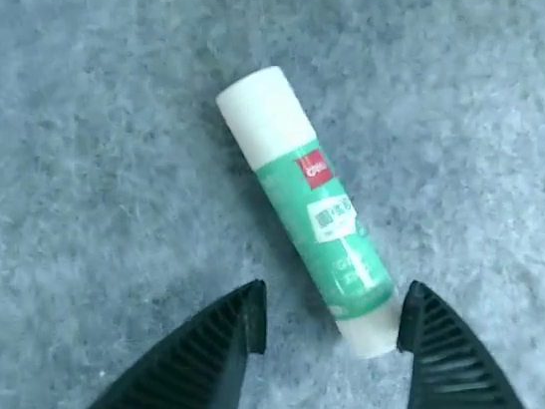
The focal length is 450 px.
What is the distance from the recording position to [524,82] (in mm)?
136

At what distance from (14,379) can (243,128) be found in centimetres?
9.5

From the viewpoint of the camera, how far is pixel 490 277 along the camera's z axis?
136mm

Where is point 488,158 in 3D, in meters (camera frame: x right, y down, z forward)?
(0.067, -0.014, 0.135)

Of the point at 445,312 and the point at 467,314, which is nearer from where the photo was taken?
the point at 445,312

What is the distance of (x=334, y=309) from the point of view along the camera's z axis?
121mm

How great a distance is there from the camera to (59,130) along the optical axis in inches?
5.09

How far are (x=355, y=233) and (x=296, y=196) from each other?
19mm

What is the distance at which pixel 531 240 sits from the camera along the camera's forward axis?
136 mm

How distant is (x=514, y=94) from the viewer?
135 mm

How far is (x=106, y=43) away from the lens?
0.425 ft

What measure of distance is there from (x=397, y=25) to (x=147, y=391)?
11.7cm

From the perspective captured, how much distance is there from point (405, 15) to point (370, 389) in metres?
0.11

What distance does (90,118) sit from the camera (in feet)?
0.43

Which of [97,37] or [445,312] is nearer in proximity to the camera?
[445,312]

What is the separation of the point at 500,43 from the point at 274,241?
9.2 cm

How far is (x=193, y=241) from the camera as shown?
0.13m

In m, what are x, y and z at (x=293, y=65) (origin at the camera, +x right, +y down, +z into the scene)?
(0.006, -0.041, 0.132)

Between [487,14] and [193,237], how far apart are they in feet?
0.36

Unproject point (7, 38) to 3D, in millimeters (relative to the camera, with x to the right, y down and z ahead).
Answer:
(-73, -46, 128)
